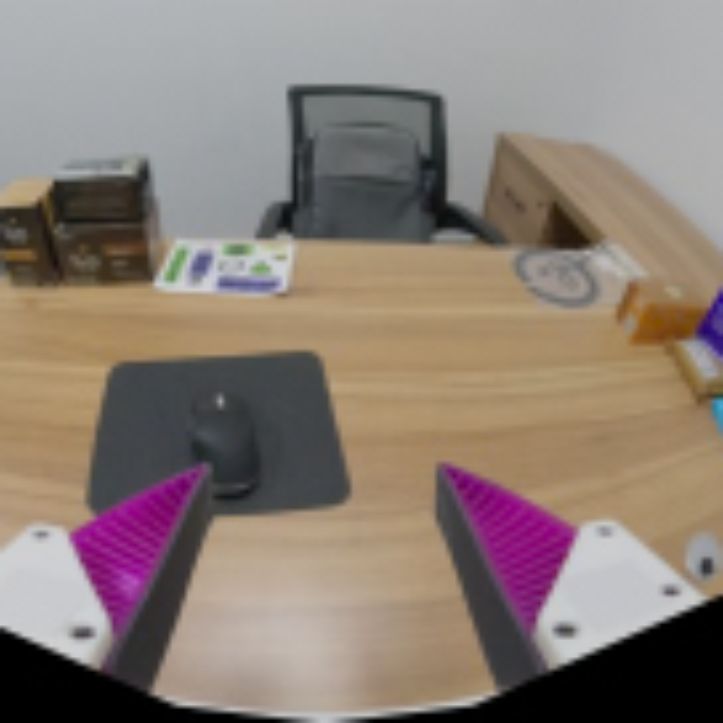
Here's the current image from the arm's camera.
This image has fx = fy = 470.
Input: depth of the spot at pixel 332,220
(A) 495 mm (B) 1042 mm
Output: B
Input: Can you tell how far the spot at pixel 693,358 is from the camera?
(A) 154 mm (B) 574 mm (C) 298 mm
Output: B
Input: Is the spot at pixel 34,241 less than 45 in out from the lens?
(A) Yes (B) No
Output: A
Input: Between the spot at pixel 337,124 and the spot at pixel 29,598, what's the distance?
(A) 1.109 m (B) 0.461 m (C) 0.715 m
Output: A
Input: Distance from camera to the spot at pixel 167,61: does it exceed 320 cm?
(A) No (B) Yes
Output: A
